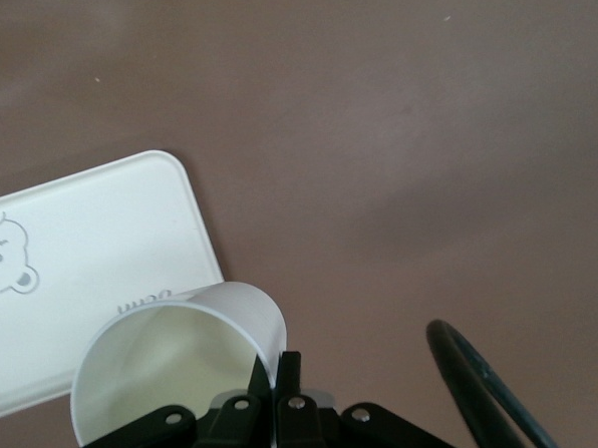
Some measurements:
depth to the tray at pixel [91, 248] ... 41.9 centimetres.
